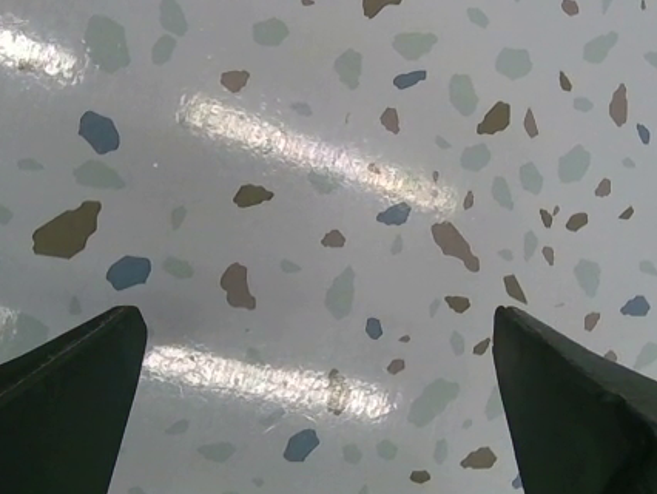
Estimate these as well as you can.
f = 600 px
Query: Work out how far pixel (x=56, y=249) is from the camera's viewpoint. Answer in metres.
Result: 0.214 meters
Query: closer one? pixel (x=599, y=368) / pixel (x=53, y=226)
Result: pixel (x=599, y=368)
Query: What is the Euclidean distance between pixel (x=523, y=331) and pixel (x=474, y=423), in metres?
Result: 0.171 meters
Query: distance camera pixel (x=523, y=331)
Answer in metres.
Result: 0.124 meters
